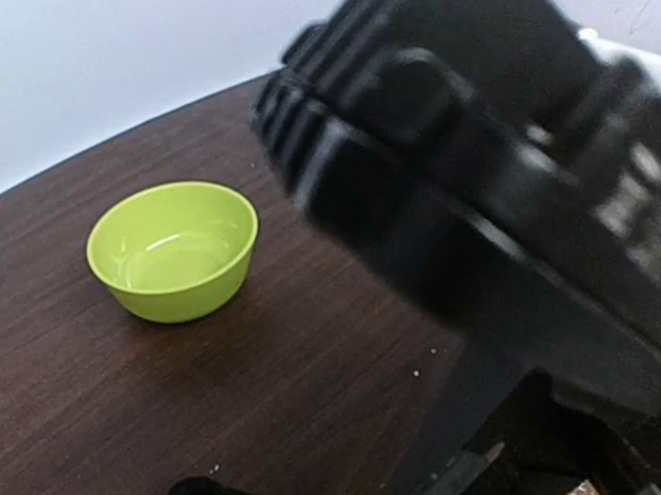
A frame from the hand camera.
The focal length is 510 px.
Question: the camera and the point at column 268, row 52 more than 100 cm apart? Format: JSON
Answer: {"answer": false}

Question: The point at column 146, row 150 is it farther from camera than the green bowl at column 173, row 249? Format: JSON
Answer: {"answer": true}

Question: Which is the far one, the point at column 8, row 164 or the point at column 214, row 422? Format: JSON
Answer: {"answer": "point at column 8, row 164"}

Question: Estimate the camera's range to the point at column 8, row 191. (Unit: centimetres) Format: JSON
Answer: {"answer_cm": 45.8}

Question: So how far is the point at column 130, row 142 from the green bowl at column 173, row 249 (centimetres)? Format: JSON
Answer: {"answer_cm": 22.3}

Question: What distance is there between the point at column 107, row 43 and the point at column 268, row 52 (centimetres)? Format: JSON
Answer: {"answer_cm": 24.8}

